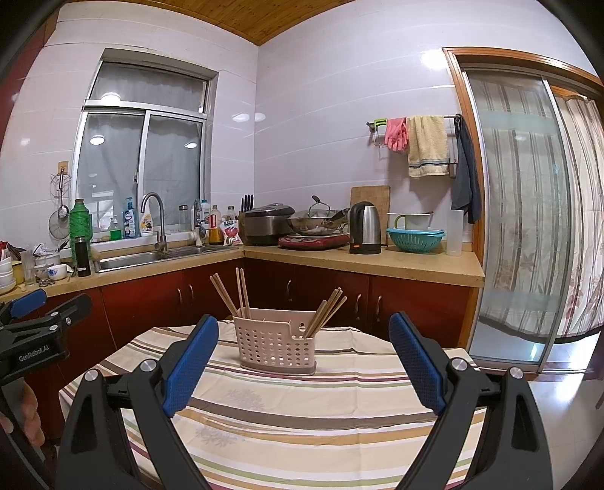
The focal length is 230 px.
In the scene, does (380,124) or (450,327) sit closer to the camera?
(450,327)

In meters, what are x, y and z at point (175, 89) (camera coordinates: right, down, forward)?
(-1.106, -1.434, 1.392)

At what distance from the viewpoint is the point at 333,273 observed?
91.2 centimetres

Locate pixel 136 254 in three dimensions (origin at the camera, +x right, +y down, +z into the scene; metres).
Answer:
(-1.057, 0.000, 1.195)

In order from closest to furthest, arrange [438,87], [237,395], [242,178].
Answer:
[237,395] < [438,87] < [242,178]

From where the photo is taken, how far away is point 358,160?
4.459 feet

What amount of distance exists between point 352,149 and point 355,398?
4.571 feet

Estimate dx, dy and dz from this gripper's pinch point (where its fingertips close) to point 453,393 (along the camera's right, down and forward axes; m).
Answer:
(0.052, 0.013, -0.071)

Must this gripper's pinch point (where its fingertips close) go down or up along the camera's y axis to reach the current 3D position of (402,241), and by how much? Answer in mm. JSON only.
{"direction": "up", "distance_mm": 99}

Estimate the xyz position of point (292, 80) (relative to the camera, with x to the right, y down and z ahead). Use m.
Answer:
(-0.090, -1.478, 1.560)

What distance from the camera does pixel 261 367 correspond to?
501 mm

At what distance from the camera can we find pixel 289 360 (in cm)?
48.7

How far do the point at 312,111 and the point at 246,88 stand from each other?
2.718ft

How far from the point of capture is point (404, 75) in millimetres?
1043

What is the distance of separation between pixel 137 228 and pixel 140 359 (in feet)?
3.582

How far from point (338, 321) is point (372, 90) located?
1.419 metres

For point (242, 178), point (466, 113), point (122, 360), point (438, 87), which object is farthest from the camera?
point (242, 178)

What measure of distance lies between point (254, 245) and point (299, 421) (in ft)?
3.801

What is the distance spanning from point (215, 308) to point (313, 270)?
555 millimetres

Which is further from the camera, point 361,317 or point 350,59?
point 350,59

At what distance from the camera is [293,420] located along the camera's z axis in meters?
0.349

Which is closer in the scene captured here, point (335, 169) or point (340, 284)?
point (340, 284)

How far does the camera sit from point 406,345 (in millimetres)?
95

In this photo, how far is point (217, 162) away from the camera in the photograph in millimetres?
1654

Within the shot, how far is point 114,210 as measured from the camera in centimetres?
116.9

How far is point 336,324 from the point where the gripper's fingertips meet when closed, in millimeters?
857

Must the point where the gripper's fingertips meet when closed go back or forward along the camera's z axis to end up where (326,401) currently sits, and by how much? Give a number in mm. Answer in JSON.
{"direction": "forward", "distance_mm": 269}
